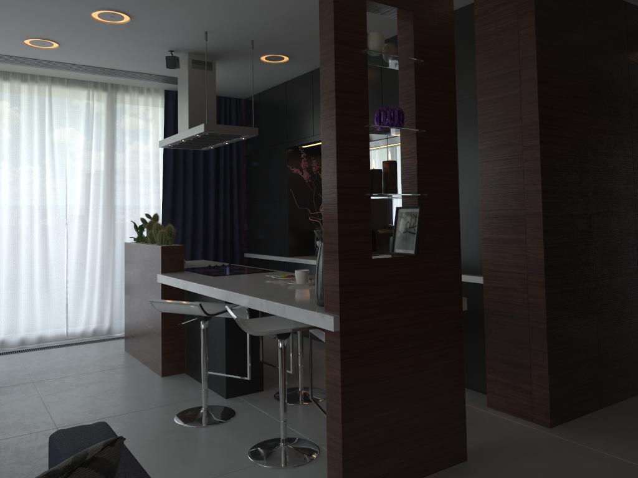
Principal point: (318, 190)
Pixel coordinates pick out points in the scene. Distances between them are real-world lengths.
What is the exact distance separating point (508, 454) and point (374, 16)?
2805 mm

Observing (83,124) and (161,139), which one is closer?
(83,124)

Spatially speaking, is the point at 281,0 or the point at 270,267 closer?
the point at 281,0

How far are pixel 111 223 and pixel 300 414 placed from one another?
3212 mm

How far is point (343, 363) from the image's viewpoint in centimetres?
222

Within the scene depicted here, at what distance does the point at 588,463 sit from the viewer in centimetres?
254

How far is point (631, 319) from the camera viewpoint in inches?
137

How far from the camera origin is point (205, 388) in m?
3.23

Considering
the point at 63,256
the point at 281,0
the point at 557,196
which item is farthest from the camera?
the point at 63,256

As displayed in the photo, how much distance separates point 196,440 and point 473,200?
2.18 metres

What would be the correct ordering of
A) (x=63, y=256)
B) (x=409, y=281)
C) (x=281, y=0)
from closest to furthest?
(x=409, y=281), (x=281, y=0), (x=63, y=256)

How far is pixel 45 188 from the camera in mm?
5236

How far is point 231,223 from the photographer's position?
6.34 metres

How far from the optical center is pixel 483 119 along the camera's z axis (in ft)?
11.0

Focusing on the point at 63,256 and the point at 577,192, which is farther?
the point at 63,256

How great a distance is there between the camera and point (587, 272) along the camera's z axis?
323cm

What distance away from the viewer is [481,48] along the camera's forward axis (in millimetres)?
3373

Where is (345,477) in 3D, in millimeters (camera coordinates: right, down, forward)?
(106, 1148, 2198)

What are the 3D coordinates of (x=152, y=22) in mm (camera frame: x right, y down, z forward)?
(-1174, -1183, 3876)

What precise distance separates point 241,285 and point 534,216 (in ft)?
5.66

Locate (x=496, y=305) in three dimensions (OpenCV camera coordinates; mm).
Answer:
(1049, 687, 3257)

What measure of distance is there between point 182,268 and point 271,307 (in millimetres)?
1749

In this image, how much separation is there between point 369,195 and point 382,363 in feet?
2.35
